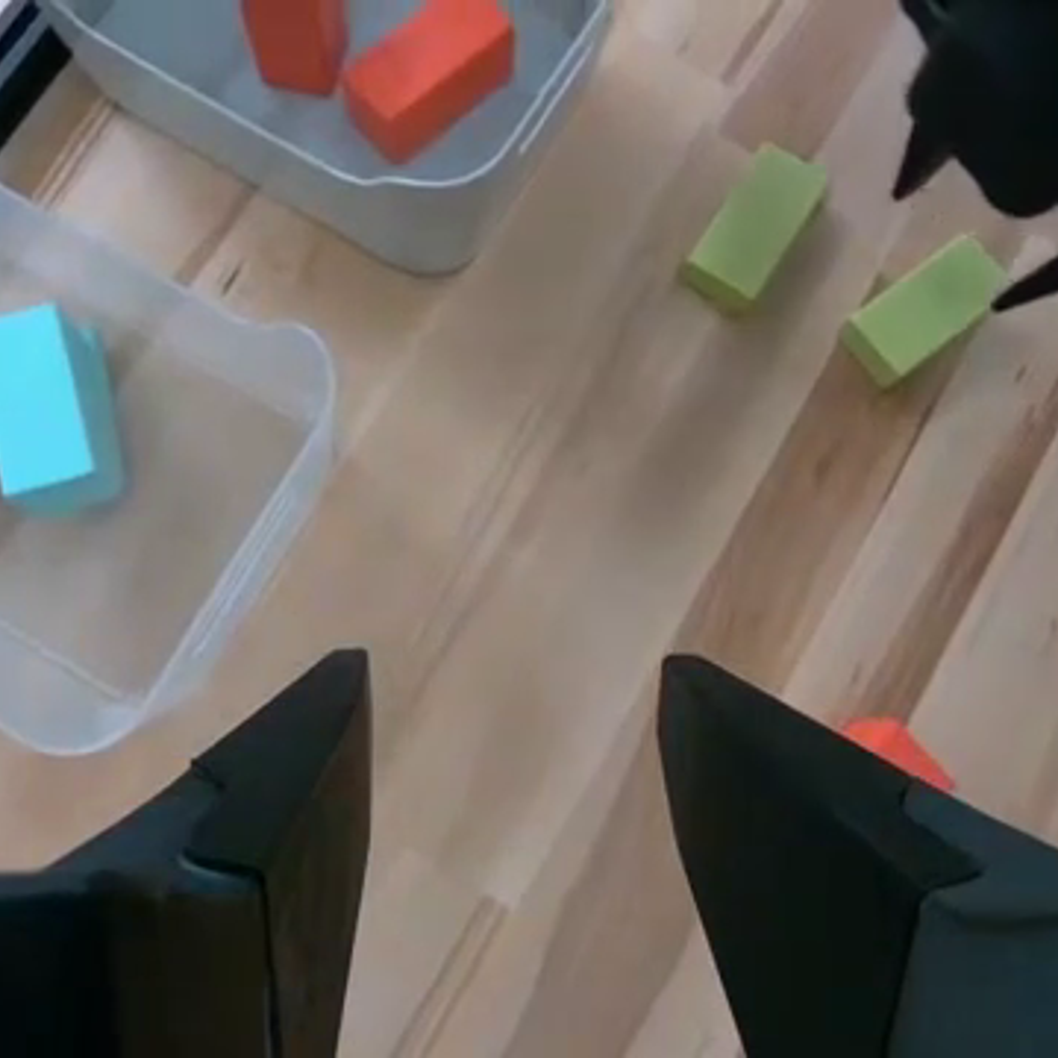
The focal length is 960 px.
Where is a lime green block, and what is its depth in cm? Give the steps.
Location: (774, 204)
Opposite edges: (709, 298), (799, 160)
Size in the image = √((799 − 709)² + (298 − 160)²) = 165 px
Physical size ≈ 6.4 cm
Distance from the camera = focal length × physical size / size in the image = 960 × 6.4 / 165 = 37.2 cm
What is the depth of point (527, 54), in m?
0.371
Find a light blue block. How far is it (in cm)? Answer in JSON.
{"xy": [42, 368], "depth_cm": 29.9}
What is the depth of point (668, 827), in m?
0.323
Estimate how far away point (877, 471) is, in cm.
34.9
